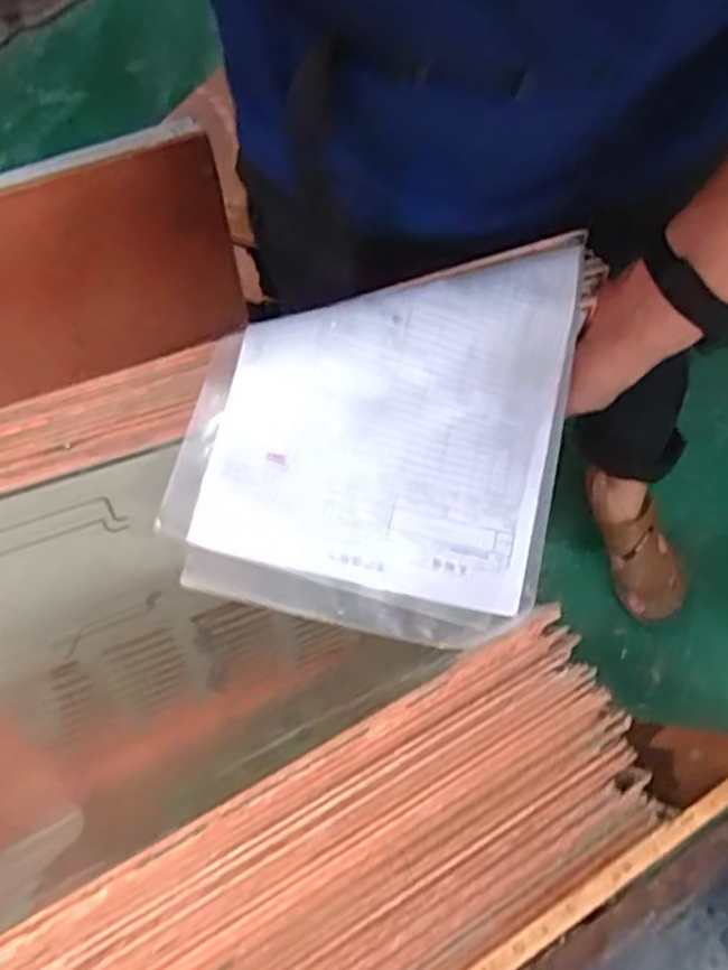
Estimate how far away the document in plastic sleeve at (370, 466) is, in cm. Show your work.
Endpoints: (181, 441), (561, 439)
Actual size: about 23.8 cm
Size in pixels = sqrt((561 - 181)^2 + (441 - 439)^2) = 380 px
Focal length: about 770 px
Depth = focal length * actual size / size in pixels = 770 * 23.8 / 380 = 48.2 cm
